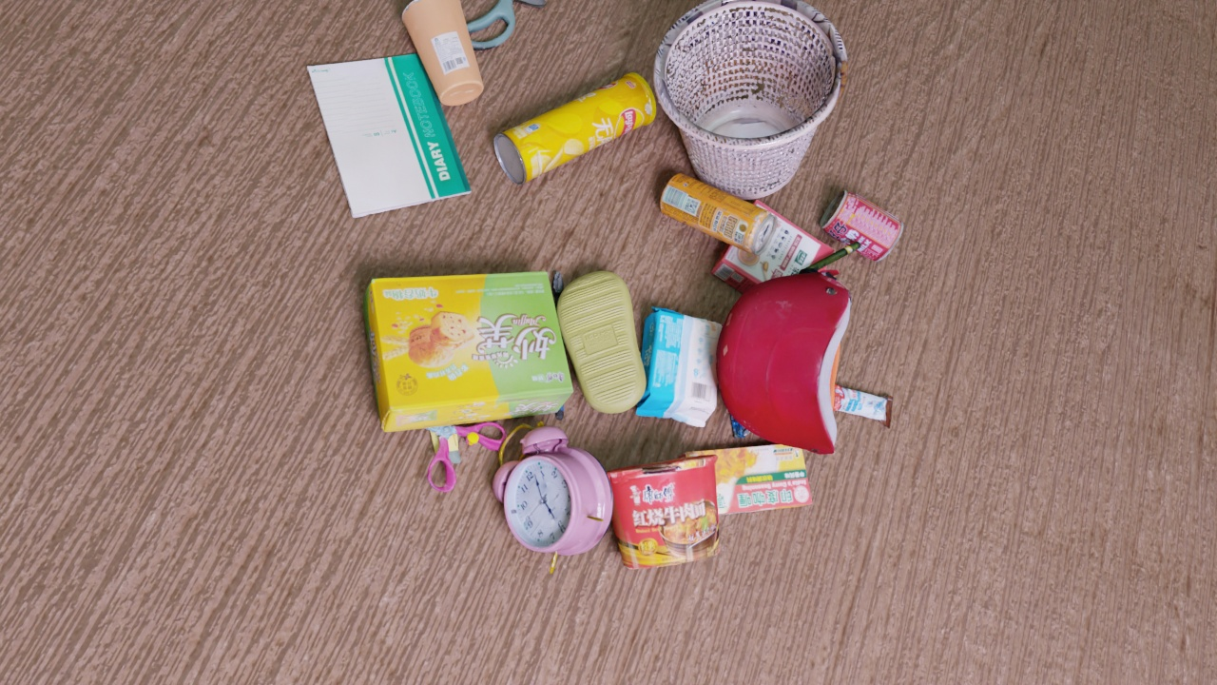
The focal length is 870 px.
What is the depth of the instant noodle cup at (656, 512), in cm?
97.1
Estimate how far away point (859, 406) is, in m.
1.122
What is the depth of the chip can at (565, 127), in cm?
112.8
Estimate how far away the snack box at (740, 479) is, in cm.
105.9
